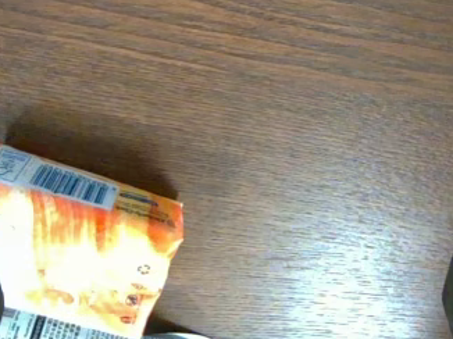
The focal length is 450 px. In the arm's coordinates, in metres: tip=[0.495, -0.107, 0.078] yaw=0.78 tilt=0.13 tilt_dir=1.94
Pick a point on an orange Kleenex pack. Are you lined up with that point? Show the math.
Orange Kleenex pack: at (78, 235)
Where the gripper would land: (213, 135)
Gap right in the image: about -0.046 m
Gap up in the image: about -0.025 m
Image right, in the arm's axes = (cos(yaw), sin(yaw)) = (cos(0.78), sin(0.78)) = (0.711, 0.703)
Image up, in the arm's axes = (-sin(yaw), cos(yaw)) = (-0.703, 0.711)
Move = gap right * image right + gap up * image up = -0.046 * (0.711, 0.703) + (-0.025) * (-0.703, 0.711) = (-0.015, -0.050) m
New position = tip + move = (0.495, -0.107) + (-0.015, -0.050) = (0.480, -0.157) m
Length of the move = sqrt((-0.015)^2 + (-0.050)^2) = 0.052 m
Lined up (within 0.02 m)? 0.052 >= 0.02, so no
